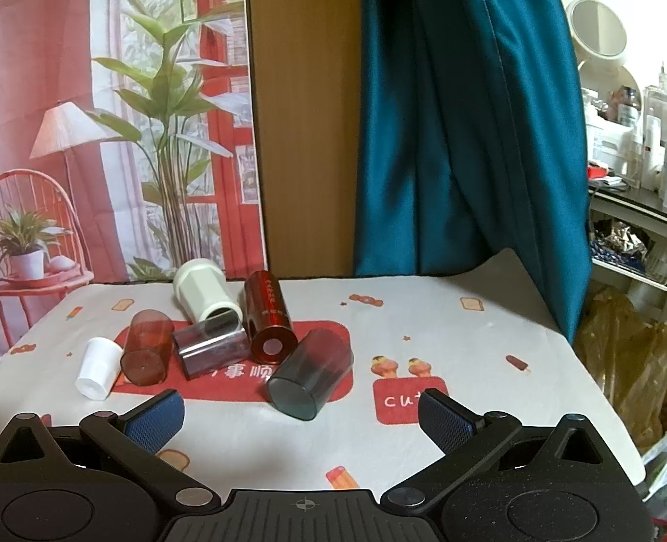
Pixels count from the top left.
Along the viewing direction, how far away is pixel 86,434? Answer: 6.5 cm
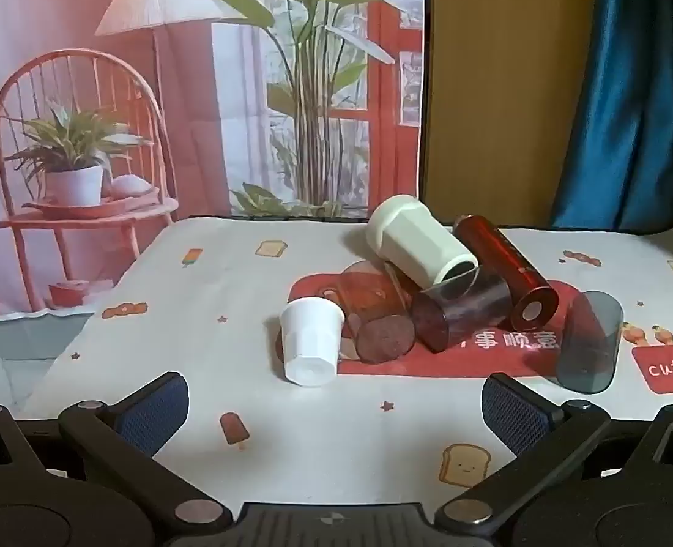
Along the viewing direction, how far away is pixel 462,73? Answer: 67.5 cm
